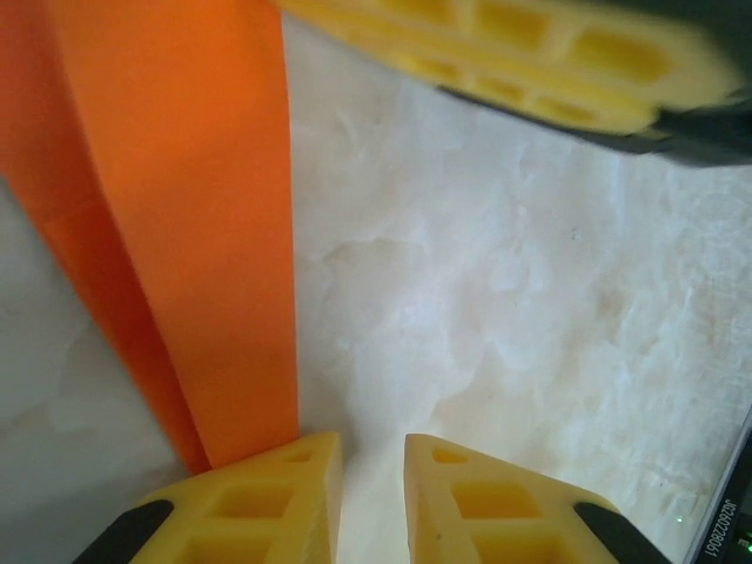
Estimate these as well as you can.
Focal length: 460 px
Expressed in the hand's own frame, the displacement to the paper near column 188, row 212 is 3 cm left, 5 cm up and 0 cm forward.
